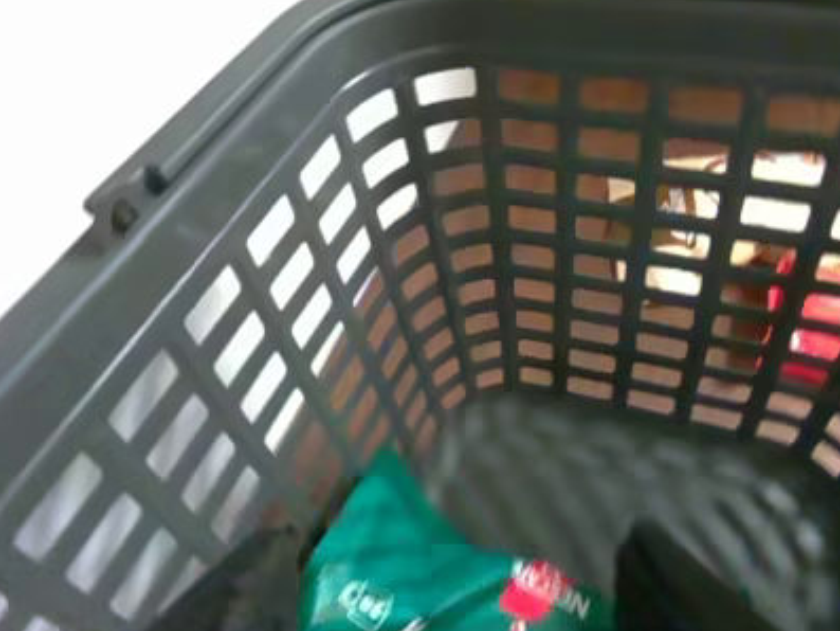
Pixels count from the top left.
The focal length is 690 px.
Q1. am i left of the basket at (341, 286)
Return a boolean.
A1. False

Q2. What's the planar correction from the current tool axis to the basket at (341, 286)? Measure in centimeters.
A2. 5.4 to the left; 4.5 down

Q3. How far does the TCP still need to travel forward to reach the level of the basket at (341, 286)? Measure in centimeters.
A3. 19.8

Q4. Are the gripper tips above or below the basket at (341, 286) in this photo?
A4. Below

